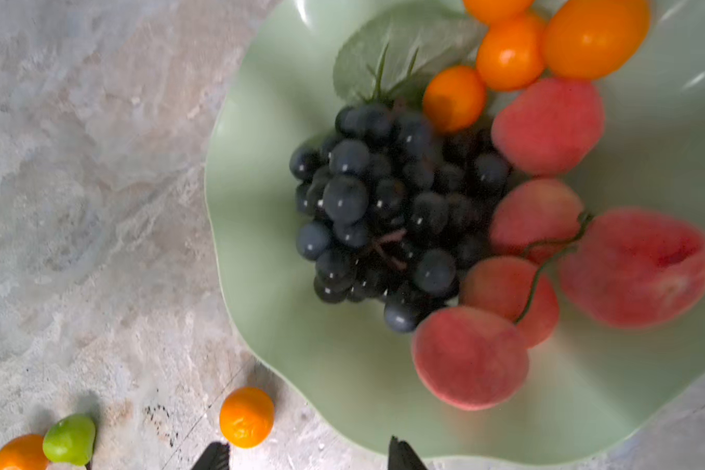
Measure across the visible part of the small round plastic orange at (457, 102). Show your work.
True size ≈ 3.0 cm
Edges: (437, 75), (473, 123)
Apparent size = √((473 − 437)² + (123 − 75)²) = 60 px
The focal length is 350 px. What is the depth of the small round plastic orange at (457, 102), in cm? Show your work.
Depth = focal length × true size ÷ apparent size = 350 × 3.0 ÷ 60 = 17.5 cm
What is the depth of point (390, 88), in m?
0.193
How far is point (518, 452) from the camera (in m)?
0.132
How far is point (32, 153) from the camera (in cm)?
29.6
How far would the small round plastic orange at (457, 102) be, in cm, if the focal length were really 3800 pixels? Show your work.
Depth = focal length × true size ÷ apparent size = 3800 × 3.0 ÷ 60 = 190.0 cm
